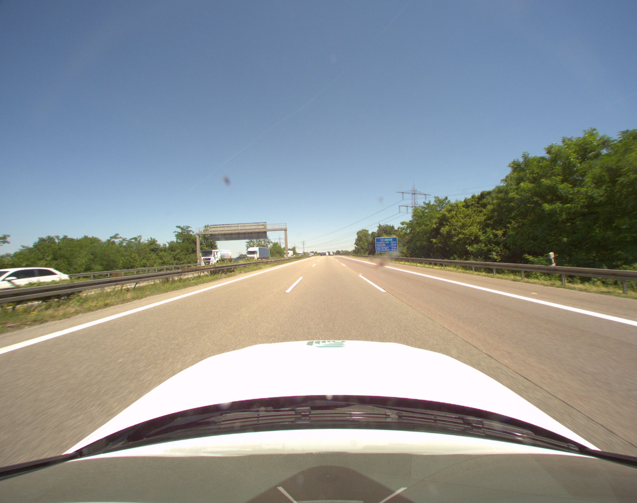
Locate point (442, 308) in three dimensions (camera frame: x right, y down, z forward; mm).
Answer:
(3110, 1490, 6210)

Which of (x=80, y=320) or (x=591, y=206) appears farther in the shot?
(x=591, y=206)

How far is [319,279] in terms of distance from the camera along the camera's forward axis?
45.3 ft

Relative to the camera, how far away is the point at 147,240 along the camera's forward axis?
41.5 metres

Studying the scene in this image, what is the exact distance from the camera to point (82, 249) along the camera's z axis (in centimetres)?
3235

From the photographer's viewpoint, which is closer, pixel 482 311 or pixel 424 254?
pixel 482 311

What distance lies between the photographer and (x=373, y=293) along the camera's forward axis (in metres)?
8.66

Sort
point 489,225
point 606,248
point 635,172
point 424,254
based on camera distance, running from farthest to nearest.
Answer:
point 424,254, point 489,225, point 606,248, point 635,172

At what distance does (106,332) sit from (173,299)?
3.71 metres

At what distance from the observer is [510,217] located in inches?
673

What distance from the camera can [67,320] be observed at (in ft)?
19.3

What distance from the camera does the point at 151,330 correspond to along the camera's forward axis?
492 centimetres

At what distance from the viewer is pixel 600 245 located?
1208cm

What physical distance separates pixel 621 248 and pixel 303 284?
557 inches

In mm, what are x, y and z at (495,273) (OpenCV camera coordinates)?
(10718, 1439, 14824)

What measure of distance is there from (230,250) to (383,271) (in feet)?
130

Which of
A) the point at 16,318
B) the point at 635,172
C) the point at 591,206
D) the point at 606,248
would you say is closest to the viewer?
the point at 16,318

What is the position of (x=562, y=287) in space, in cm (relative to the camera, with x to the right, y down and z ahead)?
(900, 139, 895)

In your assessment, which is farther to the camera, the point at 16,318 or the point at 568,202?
the point at 568,202

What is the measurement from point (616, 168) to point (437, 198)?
25.2 meters

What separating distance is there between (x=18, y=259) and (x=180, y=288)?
24.3 metres

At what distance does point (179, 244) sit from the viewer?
48.5m

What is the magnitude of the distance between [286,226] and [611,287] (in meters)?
46.5
